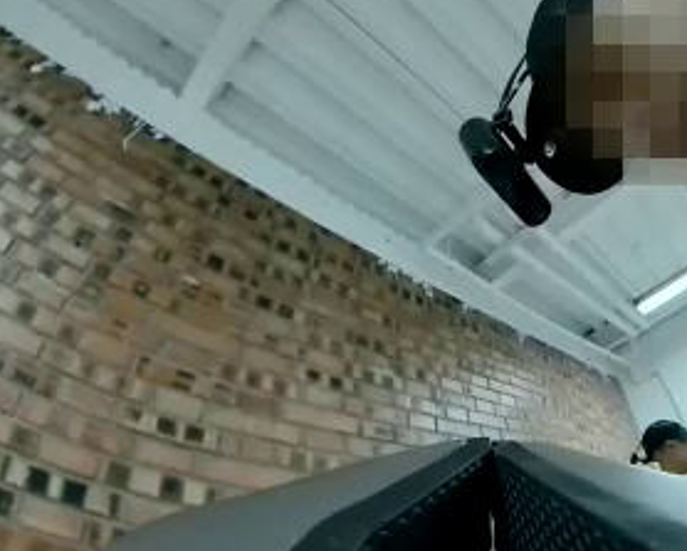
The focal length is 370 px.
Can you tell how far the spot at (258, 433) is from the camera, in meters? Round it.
Approx. 0.90 m.
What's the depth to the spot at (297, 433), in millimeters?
Approx. 954 mm.
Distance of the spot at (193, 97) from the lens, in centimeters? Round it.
Approx. 137 cm.
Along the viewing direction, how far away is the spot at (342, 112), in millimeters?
Approx. 1549 mm.
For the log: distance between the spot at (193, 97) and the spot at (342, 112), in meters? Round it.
Approx. 0.59 m.
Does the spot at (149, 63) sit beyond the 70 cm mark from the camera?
Yep.
